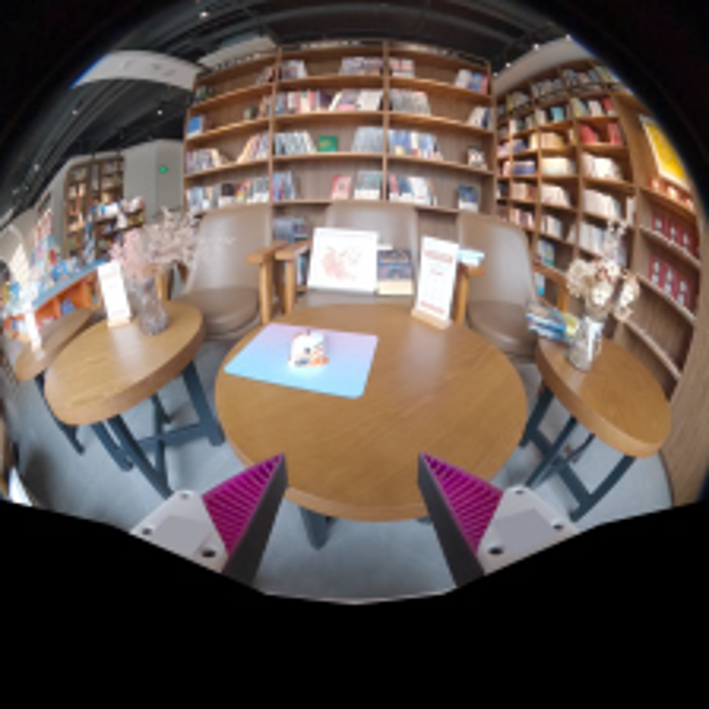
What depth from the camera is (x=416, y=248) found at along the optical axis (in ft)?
3.878

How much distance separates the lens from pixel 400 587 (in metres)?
0.527

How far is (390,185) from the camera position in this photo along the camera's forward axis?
5.740 ft

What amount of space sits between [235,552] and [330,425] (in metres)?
0.320

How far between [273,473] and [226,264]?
1.321 metres

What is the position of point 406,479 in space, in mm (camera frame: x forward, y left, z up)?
(310, -63, -154)

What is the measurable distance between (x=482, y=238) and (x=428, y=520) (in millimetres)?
1208

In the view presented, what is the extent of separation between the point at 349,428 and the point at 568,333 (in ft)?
2.302

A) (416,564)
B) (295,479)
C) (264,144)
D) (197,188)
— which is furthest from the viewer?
(197,188)

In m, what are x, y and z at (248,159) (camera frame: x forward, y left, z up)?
(1.633, 0.825, 1.502)

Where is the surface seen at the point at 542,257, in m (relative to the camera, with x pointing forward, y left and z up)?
(2.536, -2.197, 1.115)

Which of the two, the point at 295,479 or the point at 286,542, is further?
the point at 286,542

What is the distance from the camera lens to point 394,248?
3.895 feet

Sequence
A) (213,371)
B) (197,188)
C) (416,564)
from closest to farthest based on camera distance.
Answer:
(416,564) → (213,371) → (197,188)

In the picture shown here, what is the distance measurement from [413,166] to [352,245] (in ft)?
4.419

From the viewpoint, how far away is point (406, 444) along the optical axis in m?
0.358

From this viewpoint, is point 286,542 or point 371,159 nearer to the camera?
point 286,542

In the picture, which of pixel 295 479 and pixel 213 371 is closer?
pixel 295 479

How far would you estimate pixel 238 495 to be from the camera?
4.07 inches

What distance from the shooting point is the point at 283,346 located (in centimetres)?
55.7

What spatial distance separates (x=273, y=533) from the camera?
0.659 metres

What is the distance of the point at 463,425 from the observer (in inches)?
15.23

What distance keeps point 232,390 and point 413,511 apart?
0.336 m
